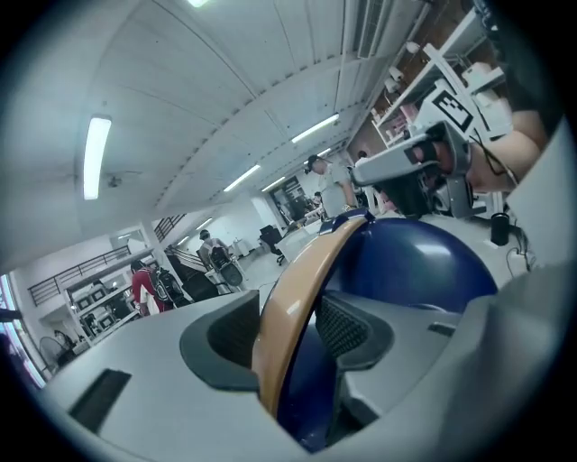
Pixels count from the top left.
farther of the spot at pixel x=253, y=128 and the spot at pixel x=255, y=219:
spot at pixel x=255, y=219
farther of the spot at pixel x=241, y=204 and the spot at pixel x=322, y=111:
spot at pixel x=241, y=204
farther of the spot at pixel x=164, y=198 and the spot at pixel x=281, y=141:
spot at pixel x=281, y=141
